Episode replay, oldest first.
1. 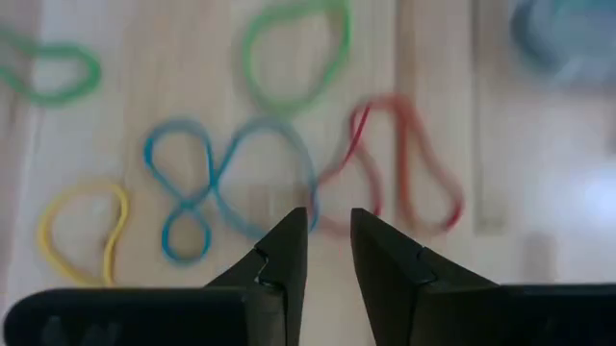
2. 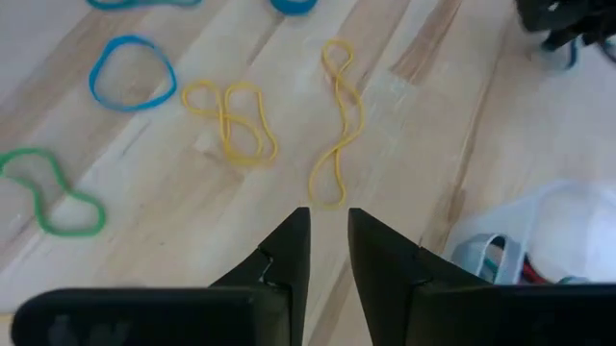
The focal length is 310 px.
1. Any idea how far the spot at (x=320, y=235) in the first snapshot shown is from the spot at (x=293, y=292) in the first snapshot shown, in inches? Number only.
3.6
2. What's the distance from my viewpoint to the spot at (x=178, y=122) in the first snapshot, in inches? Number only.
6.0
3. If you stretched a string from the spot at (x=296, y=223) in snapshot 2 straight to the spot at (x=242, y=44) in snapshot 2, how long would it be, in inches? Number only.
8.0
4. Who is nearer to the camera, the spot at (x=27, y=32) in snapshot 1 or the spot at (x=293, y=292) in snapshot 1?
spot at (x=293, y=292) in snapshot 1
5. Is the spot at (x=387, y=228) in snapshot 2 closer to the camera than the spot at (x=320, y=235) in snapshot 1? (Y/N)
Y.
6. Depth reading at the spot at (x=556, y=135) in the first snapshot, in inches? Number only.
6.6
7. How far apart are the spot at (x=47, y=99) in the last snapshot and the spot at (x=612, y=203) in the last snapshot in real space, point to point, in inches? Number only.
17.7
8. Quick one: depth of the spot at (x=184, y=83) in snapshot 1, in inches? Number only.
6.1
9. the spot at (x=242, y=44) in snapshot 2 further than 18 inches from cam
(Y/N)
N.
